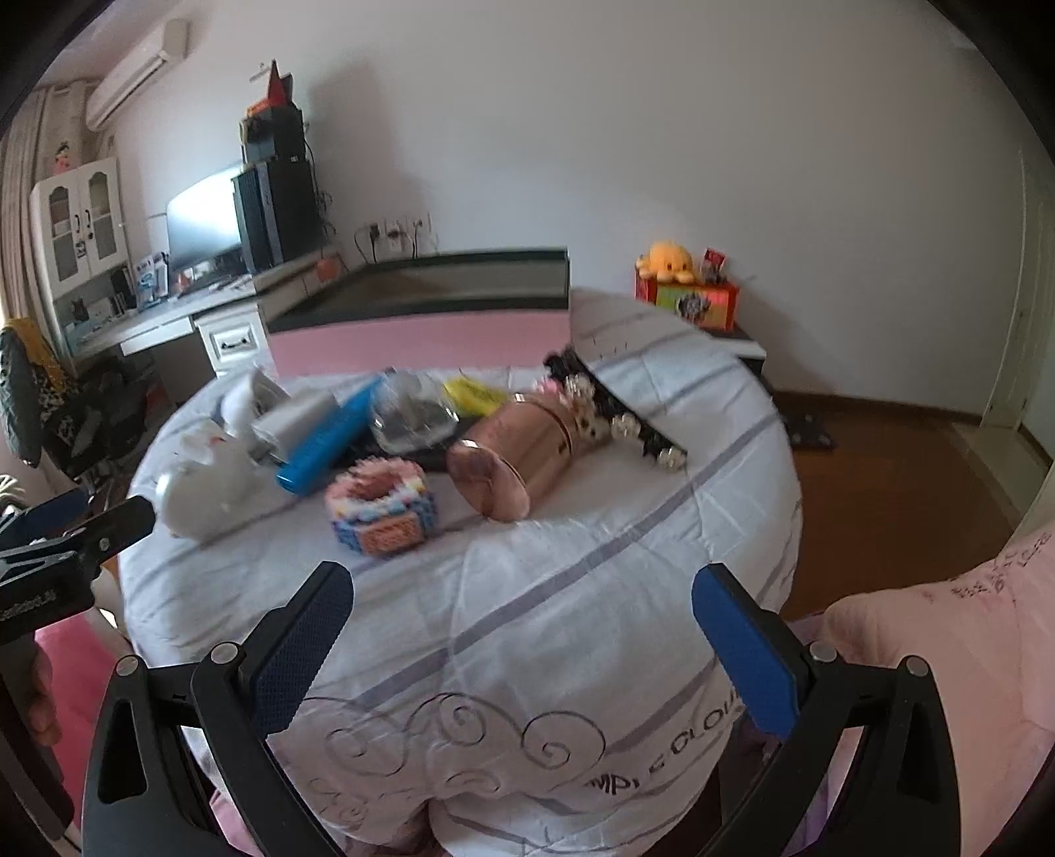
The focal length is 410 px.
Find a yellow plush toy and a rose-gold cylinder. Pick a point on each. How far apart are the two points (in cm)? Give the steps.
Yellow plush toy: pixel (668, 263), depth ≈ 110.5 cm
Rose-gold cylinder: pixel (518, 450), depth ≈ 17.8 cm
Difference across the image ≈ 74.4 cm
Depth difference = 110.5 − 17.8 = 92.7 cm
Straight-line distance = √(difference across the image² + depth difference²) = √(74.4² + 92.7²) = 118.9 cm
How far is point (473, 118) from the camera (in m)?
1.013
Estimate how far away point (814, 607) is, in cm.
80.1
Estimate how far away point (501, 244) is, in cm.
128.9
